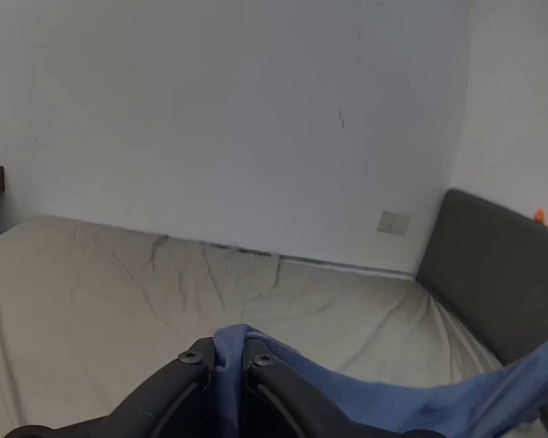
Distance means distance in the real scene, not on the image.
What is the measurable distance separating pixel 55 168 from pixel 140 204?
485 millimetres

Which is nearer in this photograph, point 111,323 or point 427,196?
point 111,323

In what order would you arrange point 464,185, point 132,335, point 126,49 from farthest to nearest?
point 464,185 > point 126,49 > point 132,335

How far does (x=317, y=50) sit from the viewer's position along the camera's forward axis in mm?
952

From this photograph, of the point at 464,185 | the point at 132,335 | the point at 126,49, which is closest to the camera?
the point at 132,335

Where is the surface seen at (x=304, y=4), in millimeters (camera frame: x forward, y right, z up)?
(881, 165, 890)

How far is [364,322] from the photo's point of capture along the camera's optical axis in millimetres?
844

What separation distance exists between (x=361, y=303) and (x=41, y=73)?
1732mm

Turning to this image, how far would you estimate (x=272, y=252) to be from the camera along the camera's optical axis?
1196 millimetres

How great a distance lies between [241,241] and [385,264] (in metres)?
0.746

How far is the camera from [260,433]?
2.78 inches

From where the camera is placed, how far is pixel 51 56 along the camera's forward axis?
2.539 feet

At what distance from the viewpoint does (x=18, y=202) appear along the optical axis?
953 millimetres

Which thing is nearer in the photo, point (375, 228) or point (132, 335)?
point (132, 335)

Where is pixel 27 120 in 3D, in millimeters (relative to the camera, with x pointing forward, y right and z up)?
(843, -1157, 500)

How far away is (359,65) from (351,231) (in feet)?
2.411

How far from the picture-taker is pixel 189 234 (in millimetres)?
1124

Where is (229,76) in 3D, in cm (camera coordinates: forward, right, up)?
(94.8, -15.8, 56.3)

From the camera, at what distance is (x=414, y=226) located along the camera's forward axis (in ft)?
4.077

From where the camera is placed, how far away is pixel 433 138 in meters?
1.116

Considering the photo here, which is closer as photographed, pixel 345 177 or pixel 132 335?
pixel 132 335

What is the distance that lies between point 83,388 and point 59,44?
4.464 ft

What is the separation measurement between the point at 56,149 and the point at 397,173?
1.578 meters
